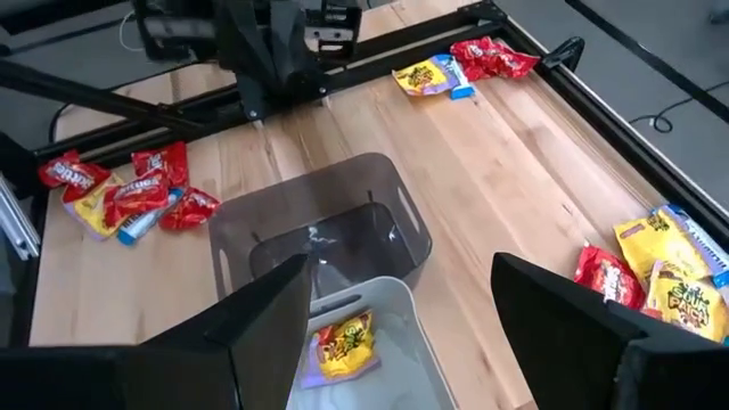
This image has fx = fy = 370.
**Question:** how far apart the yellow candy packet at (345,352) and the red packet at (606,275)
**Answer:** 27.1 cm

